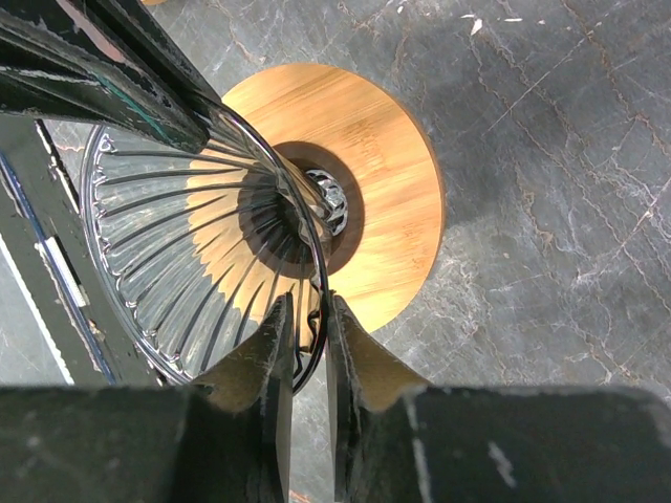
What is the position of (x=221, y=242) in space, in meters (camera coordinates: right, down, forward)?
(-0.049, -0.004, 0.193)

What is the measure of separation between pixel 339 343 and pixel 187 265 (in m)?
0.109

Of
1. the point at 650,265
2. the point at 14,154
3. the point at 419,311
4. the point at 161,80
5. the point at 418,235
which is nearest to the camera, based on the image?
the point at 161,80

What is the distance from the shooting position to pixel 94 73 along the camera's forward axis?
105 millimetres

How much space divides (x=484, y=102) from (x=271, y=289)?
15.1 centimetres

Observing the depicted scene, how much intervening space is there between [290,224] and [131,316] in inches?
2.96

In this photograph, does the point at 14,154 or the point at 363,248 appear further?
the point at 14,154

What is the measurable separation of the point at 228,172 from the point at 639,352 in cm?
23.0

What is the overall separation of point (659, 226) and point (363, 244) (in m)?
0.154

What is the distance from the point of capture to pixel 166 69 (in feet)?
0.383

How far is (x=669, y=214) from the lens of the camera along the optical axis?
8.86 inches

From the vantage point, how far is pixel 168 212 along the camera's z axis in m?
0.180

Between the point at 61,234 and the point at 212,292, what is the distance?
0.287 meters

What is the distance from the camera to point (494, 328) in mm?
271

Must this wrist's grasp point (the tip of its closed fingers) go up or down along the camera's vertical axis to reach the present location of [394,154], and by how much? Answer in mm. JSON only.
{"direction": "up", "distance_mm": 54}

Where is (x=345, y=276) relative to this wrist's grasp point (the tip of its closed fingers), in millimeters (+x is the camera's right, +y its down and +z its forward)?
(12, -7, 43)

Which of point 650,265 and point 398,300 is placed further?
point 650,265

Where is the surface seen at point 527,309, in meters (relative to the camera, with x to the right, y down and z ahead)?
(0.109, 0.033, 0.261)

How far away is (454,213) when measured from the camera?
0.264m

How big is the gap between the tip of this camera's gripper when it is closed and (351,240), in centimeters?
4.6

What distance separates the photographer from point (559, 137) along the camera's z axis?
9.22 inches

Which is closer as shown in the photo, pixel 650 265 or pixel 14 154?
pixel 650 265

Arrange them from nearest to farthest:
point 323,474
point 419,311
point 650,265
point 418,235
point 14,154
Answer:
point 418,235 → point 650,265 → point 419,311 → point 323,474 → point 14,154

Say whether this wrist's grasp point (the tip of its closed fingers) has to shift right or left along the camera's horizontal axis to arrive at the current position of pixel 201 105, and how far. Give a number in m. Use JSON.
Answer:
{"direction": "left", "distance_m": 0.031}

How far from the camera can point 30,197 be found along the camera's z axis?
402 millimetres

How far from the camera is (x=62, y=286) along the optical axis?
0.412 meters

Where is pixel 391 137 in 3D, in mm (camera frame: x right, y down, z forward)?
(21, -43, 172)
